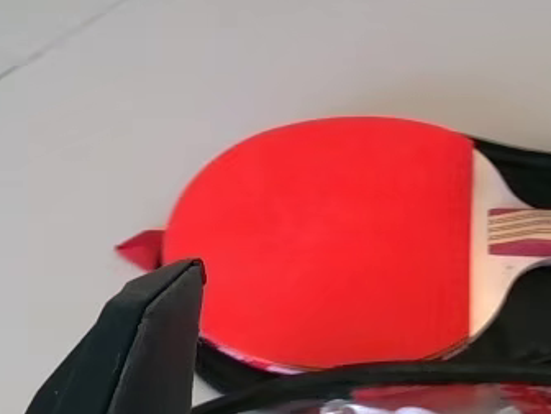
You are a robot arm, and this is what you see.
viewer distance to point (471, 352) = 9.4 inches
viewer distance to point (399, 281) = 10.2 inches
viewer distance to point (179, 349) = 4.3 inches
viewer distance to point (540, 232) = 10.4 inches
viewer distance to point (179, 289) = 4.4 inches
